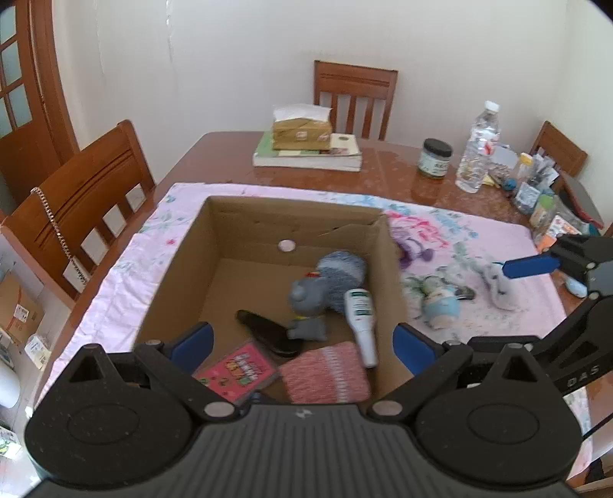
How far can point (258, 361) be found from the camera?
0.941 ft

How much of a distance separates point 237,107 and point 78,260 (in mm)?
1170

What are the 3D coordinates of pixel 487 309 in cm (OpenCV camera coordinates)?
(27.1, 7.5, 35.1)

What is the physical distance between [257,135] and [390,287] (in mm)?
608

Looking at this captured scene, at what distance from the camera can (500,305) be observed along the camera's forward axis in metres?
0.340

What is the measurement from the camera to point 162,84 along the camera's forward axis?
3.933ft

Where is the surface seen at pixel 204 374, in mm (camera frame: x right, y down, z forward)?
(-103, 122, 270)

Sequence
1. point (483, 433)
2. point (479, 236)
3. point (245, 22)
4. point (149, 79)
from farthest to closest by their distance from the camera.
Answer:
point (149, 79), point (245, 22), point (479, 236), point (483, 433)

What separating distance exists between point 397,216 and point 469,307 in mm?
209

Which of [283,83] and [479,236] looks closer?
[479,236]

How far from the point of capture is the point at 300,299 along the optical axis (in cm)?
28.8

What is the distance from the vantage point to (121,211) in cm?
56.2

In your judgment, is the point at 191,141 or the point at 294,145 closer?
the point at 294,145

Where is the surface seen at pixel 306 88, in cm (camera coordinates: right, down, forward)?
(1.8, -81.7, 120.8)

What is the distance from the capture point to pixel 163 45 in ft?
3.387

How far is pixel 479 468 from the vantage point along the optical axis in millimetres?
35

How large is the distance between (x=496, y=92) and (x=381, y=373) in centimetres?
152.9

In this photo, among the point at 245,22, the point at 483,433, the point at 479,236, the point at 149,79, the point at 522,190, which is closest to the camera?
the point at 483,433

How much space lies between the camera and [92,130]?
1.397 m

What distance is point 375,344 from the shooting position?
292 millimetres

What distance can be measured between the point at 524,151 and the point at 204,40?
183.2 cm

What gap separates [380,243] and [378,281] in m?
0.046

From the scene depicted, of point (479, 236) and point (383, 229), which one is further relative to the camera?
point (479, 236)
